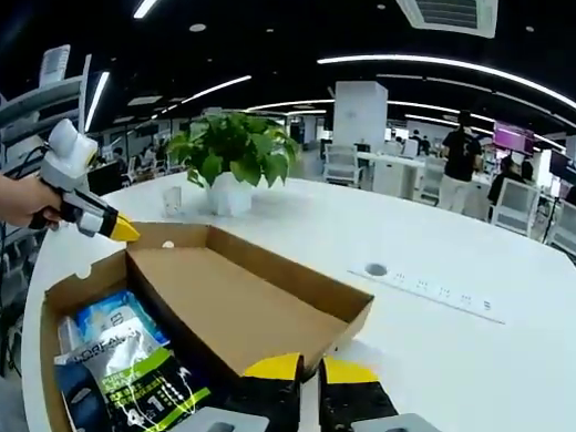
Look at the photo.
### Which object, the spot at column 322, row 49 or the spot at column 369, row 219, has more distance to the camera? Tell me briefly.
The spot at column 322, row 49 is further.

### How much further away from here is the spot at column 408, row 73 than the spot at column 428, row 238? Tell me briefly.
335.2 cm farther.

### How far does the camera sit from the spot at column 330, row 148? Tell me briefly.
That's 320.8 cm.

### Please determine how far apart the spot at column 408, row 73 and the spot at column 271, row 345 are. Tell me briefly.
I get 549.7 cm.

